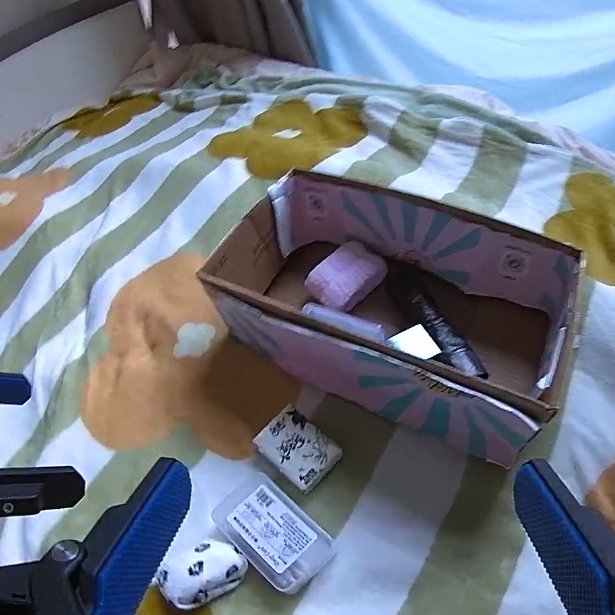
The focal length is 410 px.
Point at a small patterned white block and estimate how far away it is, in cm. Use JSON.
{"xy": [290, 441], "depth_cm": 33.0}
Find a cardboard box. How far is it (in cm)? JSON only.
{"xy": [503, 283], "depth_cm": 38.7}
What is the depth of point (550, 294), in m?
0.37
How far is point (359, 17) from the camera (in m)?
0.81
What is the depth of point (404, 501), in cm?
31.6
